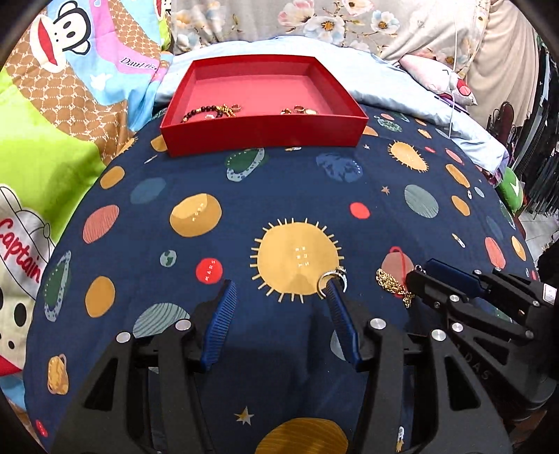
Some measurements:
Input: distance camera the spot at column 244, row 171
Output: 20.9 cm
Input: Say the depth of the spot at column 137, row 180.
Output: 19.8 cm
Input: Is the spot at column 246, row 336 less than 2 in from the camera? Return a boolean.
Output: False
